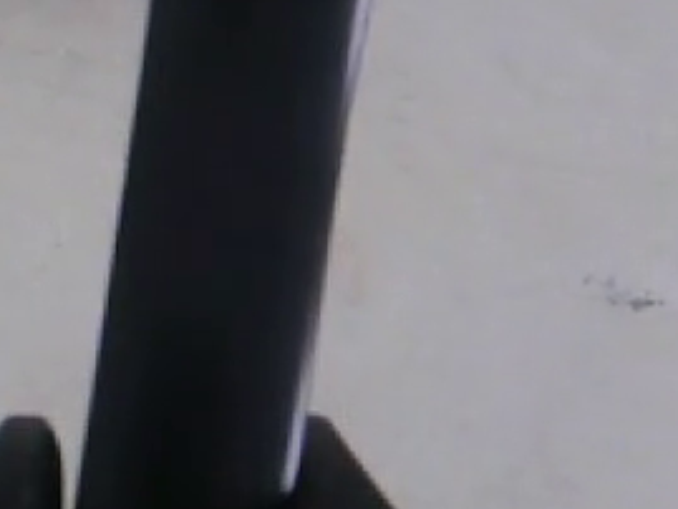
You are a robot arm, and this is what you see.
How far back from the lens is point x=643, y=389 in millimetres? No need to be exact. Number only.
187
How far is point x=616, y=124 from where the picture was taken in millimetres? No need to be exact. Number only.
185
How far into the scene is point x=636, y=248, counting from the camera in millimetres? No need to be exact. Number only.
186
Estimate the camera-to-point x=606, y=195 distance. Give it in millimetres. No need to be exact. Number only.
186
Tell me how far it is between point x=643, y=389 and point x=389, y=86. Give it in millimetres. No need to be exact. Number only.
56
